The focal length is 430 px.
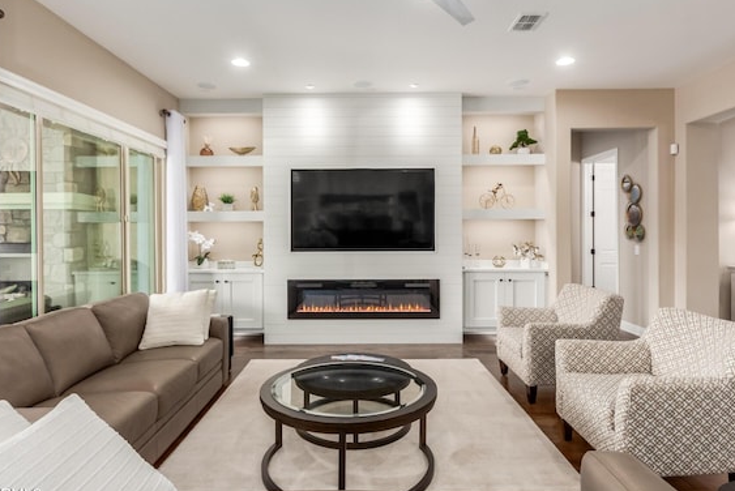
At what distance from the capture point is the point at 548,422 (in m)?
2.90

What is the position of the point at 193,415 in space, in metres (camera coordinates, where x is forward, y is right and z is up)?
(2.90, -1.17, -1.15)

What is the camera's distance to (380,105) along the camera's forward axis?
4.95m

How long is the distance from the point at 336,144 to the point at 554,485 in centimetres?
391

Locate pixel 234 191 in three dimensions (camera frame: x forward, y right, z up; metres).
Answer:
(5.51, -1.72, 0.70)

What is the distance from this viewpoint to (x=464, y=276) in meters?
5.12

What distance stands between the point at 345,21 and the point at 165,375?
2.75 metres

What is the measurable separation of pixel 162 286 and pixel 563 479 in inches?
172

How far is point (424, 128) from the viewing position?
4.97 meters

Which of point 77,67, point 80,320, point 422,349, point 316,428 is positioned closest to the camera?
point 316,428

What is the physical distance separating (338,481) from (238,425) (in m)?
1.07

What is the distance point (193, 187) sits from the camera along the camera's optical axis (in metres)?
5.47

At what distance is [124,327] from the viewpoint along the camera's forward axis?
304 cm

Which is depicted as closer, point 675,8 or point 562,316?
point 675,8

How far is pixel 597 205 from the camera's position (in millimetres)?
6401

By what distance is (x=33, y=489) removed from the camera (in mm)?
923

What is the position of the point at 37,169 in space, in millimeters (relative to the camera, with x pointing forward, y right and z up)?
(2999, -2328, 539)

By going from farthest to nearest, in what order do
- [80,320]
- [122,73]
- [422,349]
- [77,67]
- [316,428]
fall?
[422,349], [122,73], [77,67], [80,320], [316,428]

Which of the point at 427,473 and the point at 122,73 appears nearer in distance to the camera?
the point at 427,473

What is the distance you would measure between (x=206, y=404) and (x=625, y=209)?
5.29 meters

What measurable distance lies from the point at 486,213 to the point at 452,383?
229cm

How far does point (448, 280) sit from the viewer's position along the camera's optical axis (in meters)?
5.00

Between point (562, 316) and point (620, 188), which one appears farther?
point (620, 188)
